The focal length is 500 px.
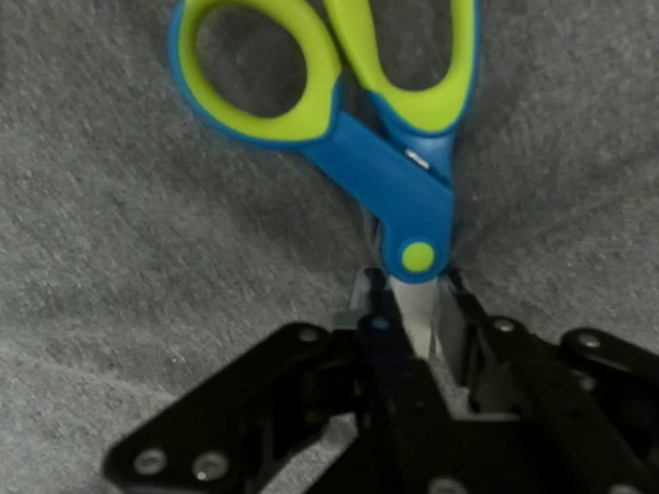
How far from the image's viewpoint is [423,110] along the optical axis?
14.1 centimetres

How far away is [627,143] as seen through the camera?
0.543 feet

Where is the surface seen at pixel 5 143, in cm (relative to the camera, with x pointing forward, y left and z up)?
(17.1, 11.0, 3.5)

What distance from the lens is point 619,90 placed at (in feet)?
0.522

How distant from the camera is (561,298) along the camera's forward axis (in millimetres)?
190

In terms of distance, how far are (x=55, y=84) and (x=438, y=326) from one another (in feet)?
0.485

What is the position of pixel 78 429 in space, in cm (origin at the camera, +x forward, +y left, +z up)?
(22.3, 11.2, -8.2)

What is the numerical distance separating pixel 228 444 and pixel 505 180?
12.8 cm

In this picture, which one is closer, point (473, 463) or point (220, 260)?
point (473, 463)

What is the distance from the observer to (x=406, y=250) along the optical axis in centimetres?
15.4

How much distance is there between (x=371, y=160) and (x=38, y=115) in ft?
0.371

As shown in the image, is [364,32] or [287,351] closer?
[287,351]

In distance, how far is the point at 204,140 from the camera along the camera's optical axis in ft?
0.554

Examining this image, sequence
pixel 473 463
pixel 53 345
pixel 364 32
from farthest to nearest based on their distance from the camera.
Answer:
1. pixel 53 345
2. pixel 364 32
3. pixel 473 463

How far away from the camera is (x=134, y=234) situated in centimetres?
18.4

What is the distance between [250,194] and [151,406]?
10.8 centimetres

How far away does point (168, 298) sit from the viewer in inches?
7.66
